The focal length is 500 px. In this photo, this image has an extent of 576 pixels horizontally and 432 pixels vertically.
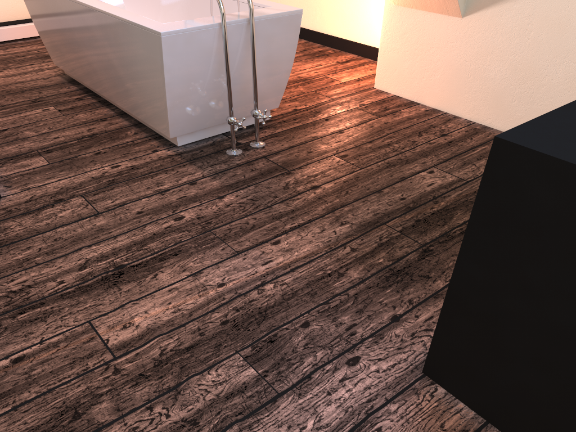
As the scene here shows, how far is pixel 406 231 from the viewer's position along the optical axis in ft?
6.85

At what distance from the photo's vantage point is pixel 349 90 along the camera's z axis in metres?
3.54

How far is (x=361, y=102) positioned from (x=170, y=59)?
149 cm

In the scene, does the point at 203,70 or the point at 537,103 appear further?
the point at 537,103

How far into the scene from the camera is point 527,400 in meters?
1.21

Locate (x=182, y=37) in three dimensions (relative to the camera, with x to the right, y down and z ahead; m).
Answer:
(-0.47, -0.89, 2.23)

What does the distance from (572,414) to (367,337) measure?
24.5 inches

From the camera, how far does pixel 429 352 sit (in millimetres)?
1425

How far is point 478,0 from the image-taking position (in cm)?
275

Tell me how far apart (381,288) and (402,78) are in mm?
2045

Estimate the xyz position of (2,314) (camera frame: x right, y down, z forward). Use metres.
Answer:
(-0.97, 0.27, 1.69)

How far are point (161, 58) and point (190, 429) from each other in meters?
1.63

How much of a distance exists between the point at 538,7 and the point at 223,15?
62.7 inches

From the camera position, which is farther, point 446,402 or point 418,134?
point 418,134

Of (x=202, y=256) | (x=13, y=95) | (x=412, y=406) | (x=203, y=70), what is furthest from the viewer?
(x=13, y=95)

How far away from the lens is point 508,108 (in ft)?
9.36

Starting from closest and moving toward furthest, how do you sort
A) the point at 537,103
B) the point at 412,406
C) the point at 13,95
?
the point at 412,406
the point at 537,103
the point at 13,95

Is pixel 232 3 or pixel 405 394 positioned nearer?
pixel 405 394

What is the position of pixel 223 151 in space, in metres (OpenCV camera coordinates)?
(-0.35, -0.46, 2.71)

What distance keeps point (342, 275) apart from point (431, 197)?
0.73 m

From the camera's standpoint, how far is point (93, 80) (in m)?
3.16

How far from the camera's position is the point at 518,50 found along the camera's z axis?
2.68 meters

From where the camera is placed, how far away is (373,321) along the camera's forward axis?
5.46 feet
